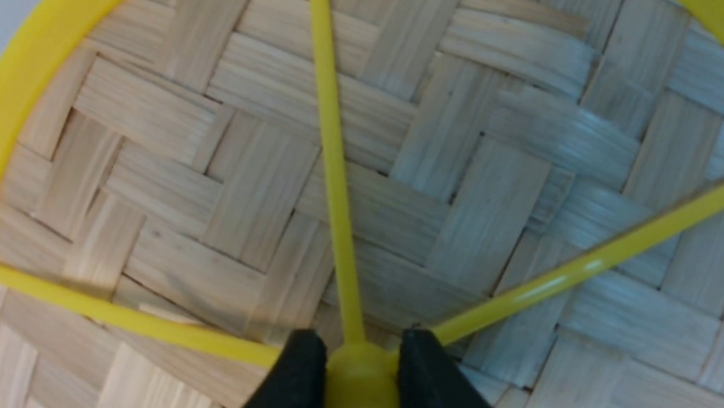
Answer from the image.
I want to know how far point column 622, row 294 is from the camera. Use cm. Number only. 12.9
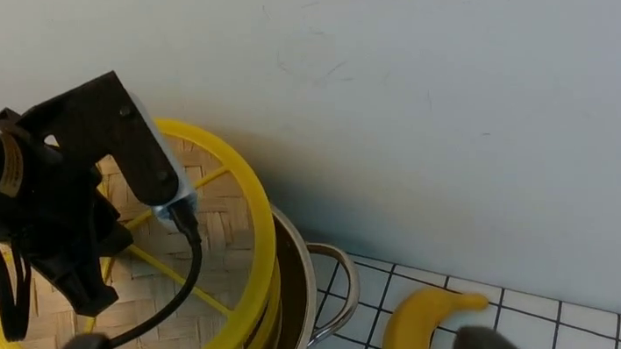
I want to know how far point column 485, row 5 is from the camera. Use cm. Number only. 53.3
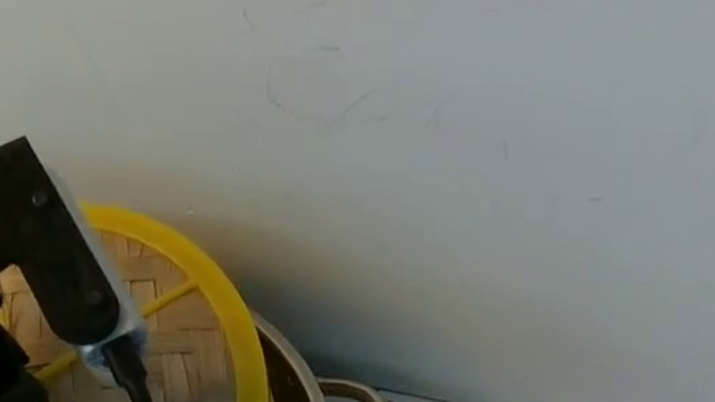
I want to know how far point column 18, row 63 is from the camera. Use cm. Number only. 64.1
